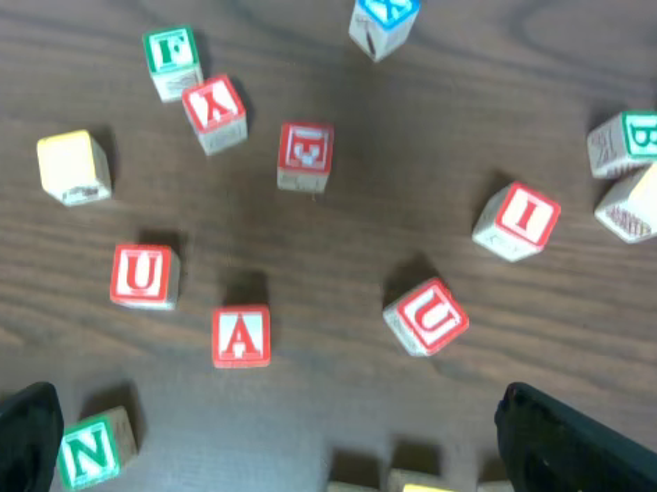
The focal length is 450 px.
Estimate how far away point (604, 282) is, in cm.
27.7
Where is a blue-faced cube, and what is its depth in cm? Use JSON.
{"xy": [377, 28], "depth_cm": 28.3}
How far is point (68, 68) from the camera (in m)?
0.305
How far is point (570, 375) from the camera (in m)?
0.264
